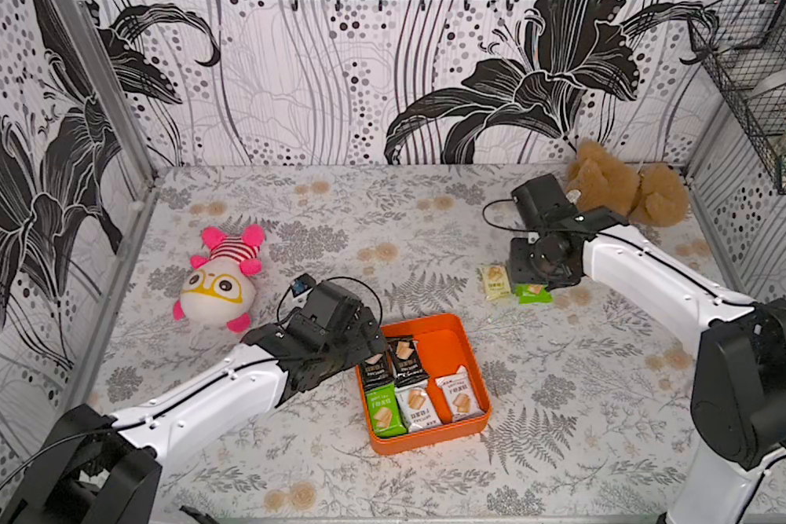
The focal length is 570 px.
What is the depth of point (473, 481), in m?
0.835
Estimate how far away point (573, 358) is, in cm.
95.5
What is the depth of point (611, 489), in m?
0.825
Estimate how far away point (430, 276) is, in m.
1.070
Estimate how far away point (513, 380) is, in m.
0.933
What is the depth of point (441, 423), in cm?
85.7
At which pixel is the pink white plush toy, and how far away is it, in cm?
(216, 283), 96.4 cm
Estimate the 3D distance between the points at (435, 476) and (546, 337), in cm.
30.4
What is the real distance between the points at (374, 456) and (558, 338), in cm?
36.9
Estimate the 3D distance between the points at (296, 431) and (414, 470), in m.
0.190
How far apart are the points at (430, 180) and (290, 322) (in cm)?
61.3
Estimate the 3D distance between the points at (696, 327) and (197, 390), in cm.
45.5
